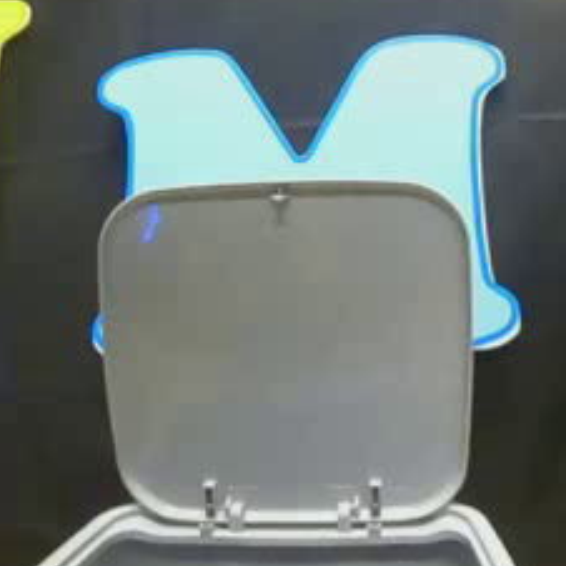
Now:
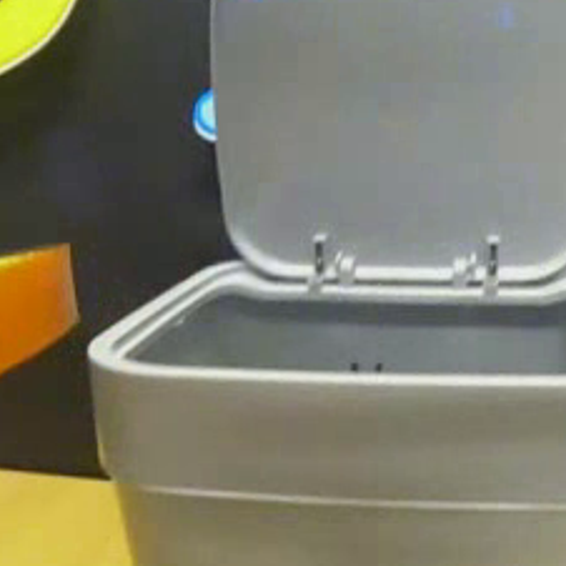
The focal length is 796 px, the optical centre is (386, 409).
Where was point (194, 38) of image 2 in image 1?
[88, 262]
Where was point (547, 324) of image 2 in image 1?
[429, 558]
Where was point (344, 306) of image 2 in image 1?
[234, 548]
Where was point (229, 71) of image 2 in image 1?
[118, 312]
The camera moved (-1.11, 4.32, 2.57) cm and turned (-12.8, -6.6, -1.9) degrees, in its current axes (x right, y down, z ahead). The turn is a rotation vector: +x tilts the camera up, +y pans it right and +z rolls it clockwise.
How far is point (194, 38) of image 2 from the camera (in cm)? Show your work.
In image 1: (88, 262)
Lens distortion: too large to triangulate
Depth by eye ≈ 57.2 cm
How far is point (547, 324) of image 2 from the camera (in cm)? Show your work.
In image 1: (429, 558)
Lens distortion: too large to triangulate
Depth by eye ≈ 39.3 cm
